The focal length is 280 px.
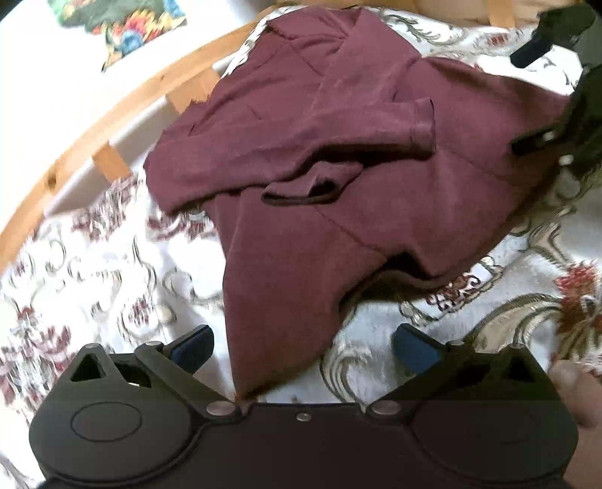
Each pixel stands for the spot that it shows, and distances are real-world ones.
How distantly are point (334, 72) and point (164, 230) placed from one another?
0.31 metres

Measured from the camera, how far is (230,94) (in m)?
0.37

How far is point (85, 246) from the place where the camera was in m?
0.35

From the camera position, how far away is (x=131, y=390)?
5.9cm

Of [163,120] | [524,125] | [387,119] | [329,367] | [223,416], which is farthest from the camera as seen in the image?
[163,120]

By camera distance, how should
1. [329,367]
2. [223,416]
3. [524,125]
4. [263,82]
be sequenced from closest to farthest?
[223,416] < [329,367] < [524,125] < [263,82]

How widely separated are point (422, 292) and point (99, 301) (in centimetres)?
34.4

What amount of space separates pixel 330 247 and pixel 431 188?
92mm

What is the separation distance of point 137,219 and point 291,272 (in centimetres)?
25.5

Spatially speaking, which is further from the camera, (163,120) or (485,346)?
(163,120)

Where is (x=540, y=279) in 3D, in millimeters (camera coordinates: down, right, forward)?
(10, 117, 104)

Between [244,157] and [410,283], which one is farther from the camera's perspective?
[244,157]

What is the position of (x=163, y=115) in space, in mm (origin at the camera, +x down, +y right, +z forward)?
(-294, -289, 469)

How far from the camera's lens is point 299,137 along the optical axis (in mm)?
286

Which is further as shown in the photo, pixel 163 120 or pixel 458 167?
pixel 163 120

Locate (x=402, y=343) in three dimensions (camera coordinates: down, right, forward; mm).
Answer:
(41, 47, 127)

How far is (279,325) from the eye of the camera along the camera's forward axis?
0.17m

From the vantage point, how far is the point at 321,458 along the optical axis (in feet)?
0.15

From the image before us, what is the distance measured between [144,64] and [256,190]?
49.6 cm

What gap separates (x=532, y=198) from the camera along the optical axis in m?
0.16

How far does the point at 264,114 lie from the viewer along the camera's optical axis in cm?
33.5

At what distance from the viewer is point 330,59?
1.142ft
